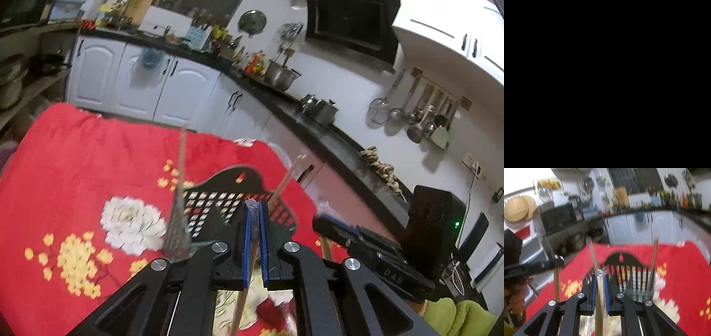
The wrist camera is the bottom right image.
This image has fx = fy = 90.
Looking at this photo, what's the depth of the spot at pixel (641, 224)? 143.8cm
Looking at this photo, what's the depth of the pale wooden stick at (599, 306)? 8.7cm
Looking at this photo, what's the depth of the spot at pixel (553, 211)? 79.3cm
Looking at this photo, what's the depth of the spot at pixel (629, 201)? 180.6cm
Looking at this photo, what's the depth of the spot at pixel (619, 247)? 62.6cm
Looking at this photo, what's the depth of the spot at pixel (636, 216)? 138.3cm
